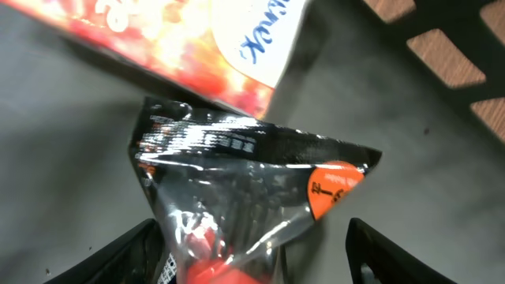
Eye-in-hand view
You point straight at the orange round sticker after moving 2.3 cm to the right and 2.4 cm up.
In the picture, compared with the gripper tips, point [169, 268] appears lower.
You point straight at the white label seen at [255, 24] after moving 0.2 cm to the right and 7.1 cm up.
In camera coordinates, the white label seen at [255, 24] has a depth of 6.7 cm.
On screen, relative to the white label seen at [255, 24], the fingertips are lower.
